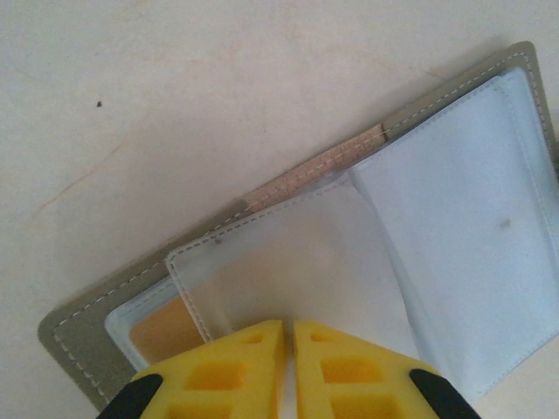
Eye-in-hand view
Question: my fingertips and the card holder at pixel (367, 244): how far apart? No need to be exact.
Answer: 4 centimetres

